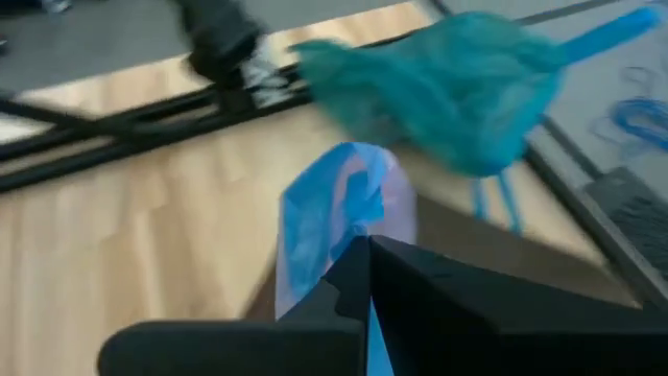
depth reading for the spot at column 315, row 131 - 51.7 cm
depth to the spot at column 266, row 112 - 52.1 cm
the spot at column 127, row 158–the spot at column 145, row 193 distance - 7.0 cm
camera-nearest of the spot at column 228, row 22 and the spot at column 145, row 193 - the spot at column 228, row 22
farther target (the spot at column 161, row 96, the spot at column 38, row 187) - the spot at column 161, row 96
